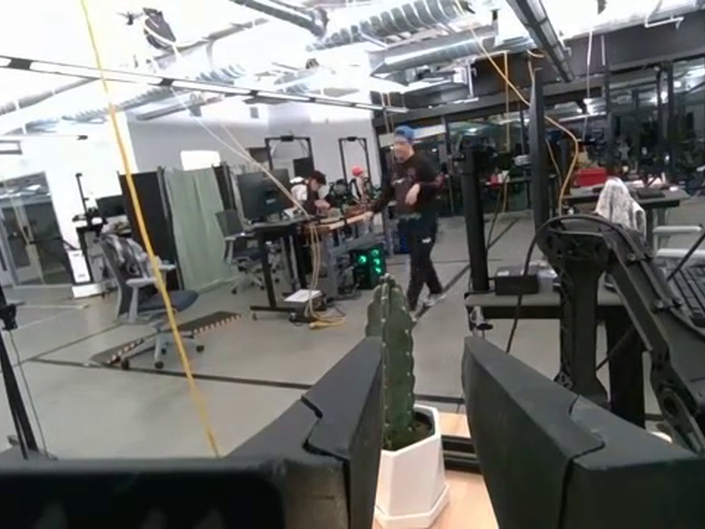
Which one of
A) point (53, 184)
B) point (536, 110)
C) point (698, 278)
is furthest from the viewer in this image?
point (53, 184)

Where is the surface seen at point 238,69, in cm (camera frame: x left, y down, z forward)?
(107.9, -185.4, 458.1)

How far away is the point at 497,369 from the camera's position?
84mm

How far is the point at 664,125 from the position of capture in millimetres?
4337

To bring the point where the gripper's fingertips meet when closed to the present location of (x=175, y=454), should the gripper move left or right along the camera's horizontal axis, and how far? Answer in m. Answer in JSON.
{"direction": "left", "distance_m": 0.896}

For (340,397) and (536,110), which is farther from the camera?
(536,110)

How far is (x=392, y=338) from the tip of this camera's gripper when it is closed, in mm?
558

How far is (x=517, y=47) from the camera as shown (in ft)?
15.699

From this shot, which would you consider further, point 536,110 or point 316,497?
point 536,110

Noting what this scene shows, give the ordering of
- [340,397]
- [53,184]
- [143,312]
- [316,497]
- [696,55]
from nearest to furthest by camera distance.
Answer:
1. [316,497]
2. [340,397]
3. [143,312]
4. [696,55]
5. [53,184]

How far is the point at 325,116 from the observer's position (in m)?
5.563

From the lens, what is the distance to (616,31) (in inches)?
184.29

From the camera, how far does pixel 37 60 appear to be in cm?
352.4

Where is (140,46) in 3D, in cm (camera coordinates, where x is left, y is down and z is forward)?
(185.0, -190.6, 422.4)

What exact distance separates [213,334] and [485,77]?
3872mm

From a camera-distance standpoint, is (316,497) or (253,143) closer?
(316,497)

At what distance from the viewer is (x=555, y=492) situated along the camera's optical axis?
0.196 ft

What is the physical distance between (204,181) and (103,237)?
1836 millimetres

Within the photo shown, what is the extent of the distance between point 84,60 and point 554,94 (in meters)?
4.348

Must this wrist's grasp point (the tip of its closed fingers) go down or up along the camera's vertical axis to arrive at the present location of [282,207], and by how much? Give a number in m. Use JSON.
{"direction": "up", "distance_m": 0.576}

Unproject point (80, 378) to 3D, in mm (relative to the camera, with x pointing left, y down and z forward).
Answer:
(2033, 852, 3609)

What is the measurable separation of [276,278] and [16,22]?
9.633 feet

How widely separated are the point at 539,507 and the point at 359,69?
18.535ft

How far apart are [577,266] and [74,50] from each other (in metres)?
4.435

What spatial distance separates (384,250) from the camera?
5315 millimetres

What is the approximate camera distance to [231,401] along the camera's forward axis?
2980mm

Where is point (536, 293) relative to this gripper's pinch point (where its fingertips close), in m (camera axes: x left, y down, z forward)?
(-0.476, 0.056, 1.130)
